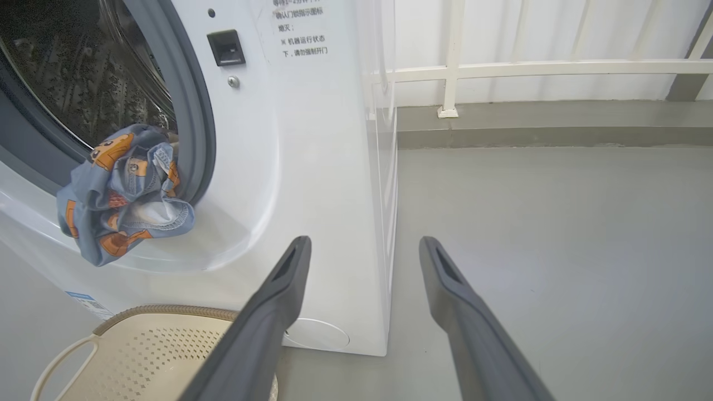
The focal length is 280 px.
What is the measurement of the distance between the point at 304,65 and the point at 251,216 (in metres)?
0.173

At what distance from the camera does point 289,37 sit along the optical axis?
15.9cm

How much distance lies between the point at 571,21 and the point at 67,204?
3.936ft

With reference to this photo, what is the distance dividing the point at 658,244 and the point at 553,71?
578 millimetres

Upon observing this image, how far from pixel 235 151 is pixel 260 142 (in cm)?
2.9

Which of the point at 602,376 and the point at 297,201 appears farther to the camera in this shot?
the point at 602,376

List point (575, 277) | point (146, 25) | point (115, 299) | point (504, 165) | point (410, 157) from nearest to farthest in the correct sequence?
point (146, 25)
point (115, 299)
point (575, 277)
point (504, 165)
point (410, 157)

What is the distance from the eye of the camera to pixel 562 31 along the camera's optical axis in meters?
0.789

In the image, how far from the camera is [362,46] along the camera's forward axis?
16.4cm

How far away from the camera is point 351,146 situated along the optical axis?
0.199m

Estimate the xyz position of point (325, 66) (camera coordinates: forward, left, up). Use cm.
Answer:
(16.7, 2.1, 8.5)

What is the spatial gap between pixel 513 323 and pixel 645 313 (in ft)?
0.741

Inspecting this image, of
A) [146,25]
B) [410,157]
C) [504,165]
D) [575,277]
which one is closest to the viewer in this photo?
[146,25]

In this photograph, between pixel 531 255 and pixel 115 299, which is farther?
pixel 531 255

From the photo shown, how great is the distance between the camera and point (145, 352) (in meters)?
0.437

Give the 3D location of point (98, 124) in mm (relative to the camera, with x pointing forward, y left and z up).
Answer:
(409, 414, 126)

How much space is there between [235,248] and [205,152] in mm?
118

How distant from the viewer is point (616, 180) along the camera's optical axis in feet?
2.348

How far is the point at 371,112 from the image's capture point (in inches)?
8.03

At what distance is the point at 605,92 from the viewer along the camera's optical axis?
3.089 feet

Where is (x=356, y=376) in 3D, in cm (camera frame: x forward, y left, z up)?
(42.5, 0.2, -27.5)

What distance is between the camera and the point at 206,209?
293 millimetres

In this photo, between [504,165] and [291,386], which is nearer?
[291,386]
